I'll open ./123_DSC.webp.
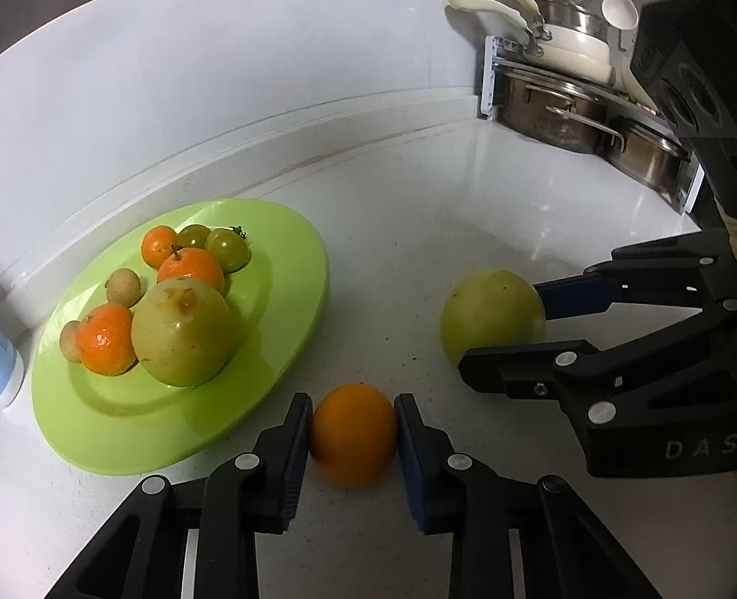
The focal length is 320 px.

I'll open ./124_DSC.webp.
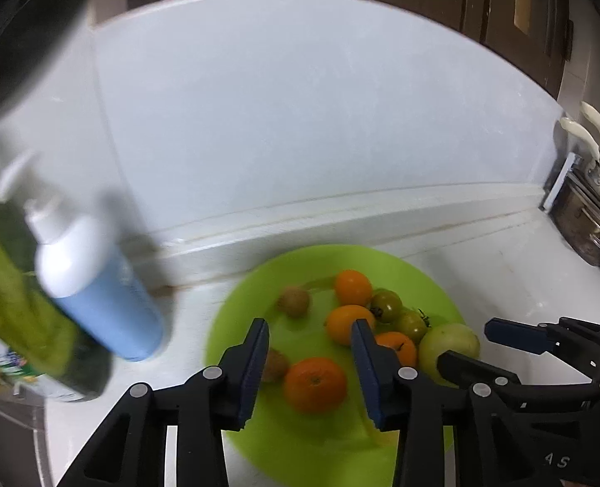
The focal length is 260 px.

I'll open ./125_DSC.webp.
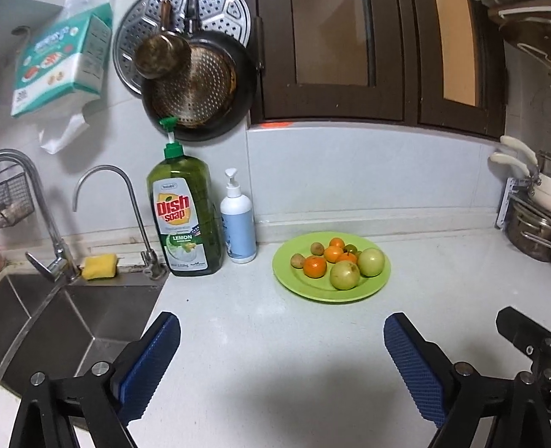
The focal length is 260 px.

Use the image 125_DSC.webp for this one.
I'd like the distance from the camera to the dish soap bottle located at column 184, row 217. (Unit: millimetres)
426
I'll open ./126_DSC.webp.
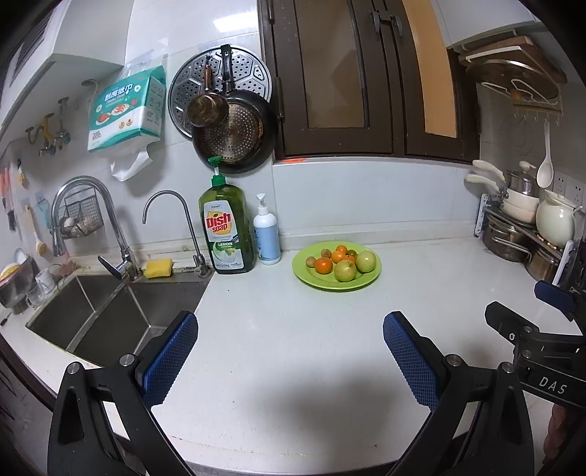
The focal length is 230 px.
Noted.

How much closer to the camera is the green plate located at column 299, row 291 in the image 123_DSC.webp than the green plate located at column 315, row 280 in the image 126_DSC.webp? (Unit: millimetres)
336
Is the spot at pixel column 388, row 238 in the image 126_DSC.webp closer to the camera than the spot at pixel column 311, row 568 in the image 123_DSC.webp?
nope
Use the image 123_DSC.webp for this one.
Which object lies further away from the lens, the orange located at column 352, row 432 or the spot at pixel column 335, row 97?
spot at pixel column 335, row 97
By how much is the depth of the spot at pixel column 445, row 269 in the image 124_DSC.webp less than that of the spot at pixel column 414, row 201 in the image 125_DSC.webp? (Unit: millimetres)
306
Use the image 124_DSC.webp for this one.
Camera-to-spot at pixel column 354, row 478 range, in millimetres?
110
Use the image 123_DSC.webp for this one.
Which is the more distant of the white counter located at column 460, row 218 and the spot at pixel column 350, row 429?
white counter located at column 460, row 218
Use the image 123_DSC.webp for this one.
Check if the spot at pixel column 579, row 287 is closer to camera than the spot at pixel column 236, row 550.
nope
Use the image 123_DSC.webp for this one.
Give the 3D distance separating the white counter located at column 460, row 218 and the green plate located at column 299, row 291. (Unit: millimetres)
147
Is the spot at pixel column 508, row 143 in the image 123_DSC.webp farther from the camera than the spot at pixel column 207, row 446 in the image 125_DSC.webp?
yep
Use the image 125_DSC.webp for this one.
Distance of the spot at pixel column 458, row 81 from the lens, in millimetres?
495
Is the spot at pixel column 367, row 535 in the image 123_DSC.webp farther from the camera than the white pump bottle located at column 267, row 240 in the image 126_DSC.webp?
nope
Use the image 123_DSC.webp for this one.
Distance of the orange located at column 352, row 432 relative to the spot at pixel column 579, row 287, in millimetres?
116
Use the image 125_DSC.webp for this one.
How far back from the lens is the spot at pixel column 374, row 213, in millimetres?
577
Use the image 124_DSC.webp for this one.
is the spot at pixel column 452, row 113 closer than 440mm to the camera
yep
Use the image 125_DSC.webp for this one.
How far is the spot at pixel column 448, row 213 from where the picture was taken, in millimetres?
573
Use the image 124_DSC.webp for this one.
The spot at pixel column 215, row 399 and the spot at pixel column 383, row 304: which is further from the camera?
spot at pixel column 383, row 304
